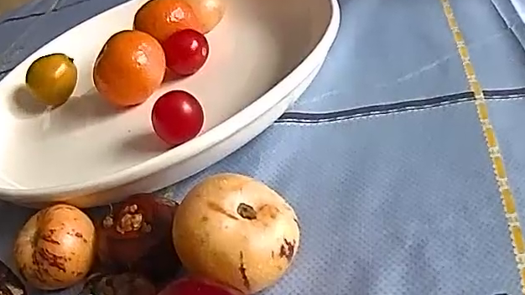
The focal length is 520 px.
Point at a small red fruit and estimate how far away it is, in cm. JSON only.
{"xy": [176, 115], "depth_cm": 25.8}
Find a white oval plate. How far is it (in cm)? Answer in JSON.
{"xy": [83, 152], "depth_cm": 29.0}
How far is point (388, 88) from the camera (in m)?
0.282
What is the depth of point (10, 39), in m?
0.554
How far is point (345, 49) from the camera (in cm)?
32.7
